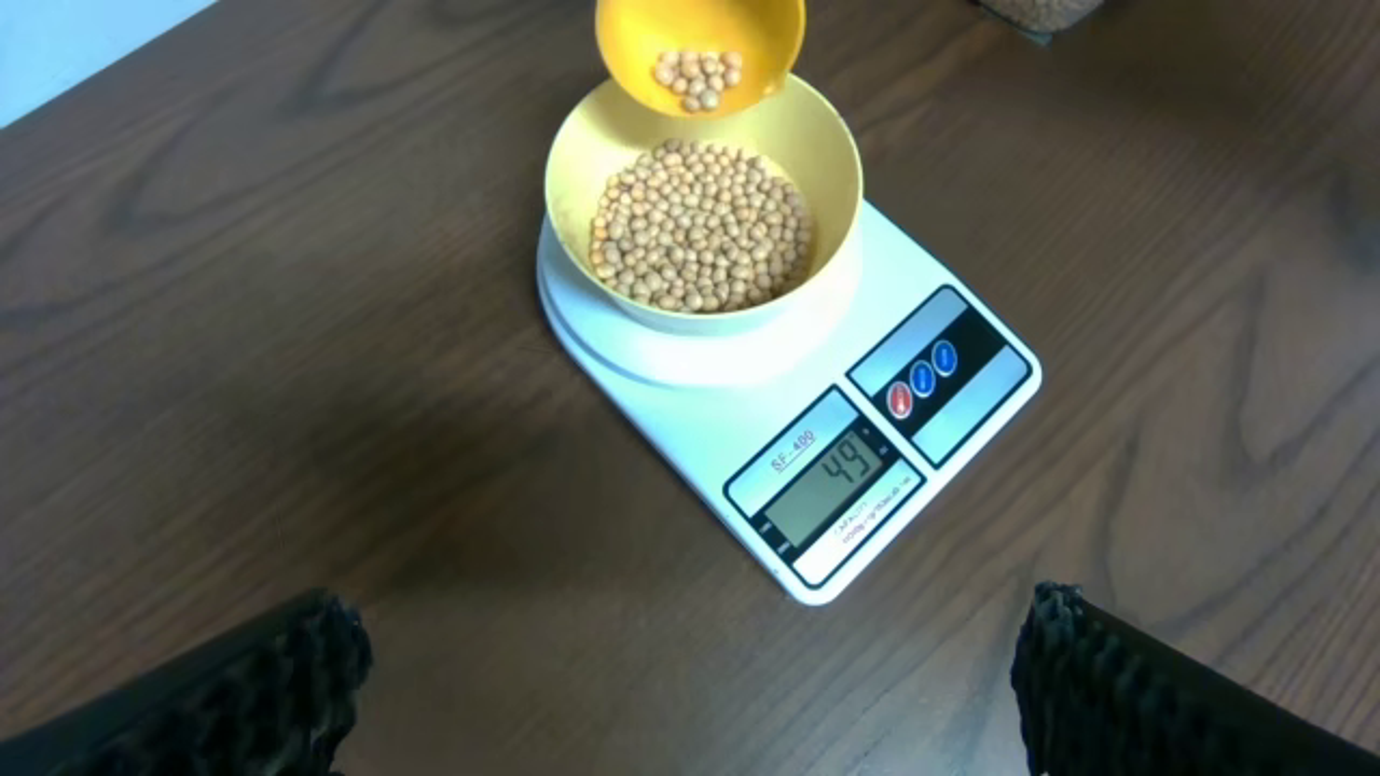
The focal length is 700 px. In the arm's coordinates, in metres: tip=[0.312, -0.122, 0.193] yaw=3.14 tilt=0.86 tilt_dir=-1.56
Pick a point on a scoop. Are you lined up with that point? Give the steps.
Scoop: pixel (699, 50)
Spot straight below the gripper: (700, 670)
Error right in the picture: about 0.000 m
Error up in the picture: about 0.188 m
Picture right, in the arm's axes = (cos(yaw), sin(yaw)) = (cos(3.14), sin(3.14)) = (-1.000, 0.002)
Picture up, in the arm's axes = (-sin(yaw), cos(yaw)) = (-0.002, -1.000)
Move = error right * picture right + error up * picture up = 0.000 * (-1.000, 0.002) + 0.188 * (-0.002, -1.000) = (0.000, -0.188) m
Goal = tip + move = (0.312, -0.122) + (0.000, -0.188) = (0.312, -0.310) m
Length of the move = sqrt(0.000^2 + (-0.188)^2) = 0.188 m
Lined up (within 0.02 m)? 0.188 >= 0.02, so no
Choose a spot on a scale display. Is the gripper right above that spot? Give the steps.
Scale display: pixel (848, 483)
Spot straight below the gripper: (700, 670)
Error right in the picture: about 0.060 m
Error up in the picture: about 0.071 m
Picture right, in the arm's axes = (cos(yaw), sin(yaw)) = (cos(3.14), sin(3.14)) = (-1.000, 0.002)
Picture up, in the arm's axes = (-sin(yaw), cos(yaw)) = (-0.002, -1.000)
Move = error right * picture right + error up * picture up = 0.060 * (-1.000, 0.002) + 0.071 * (-0.002, -1.000) = (-0.060, -0.071) m
Goal = tip + move = (0.312, -0.122) + (-0.060, -0.071) = (0.252, -0.193) m
Length of the move = sqrt((-0.060)^2 + (-0.071)^2) = 0.093 m
Lined up (within 0.02 m)? 0.093 >= 0.02, so no
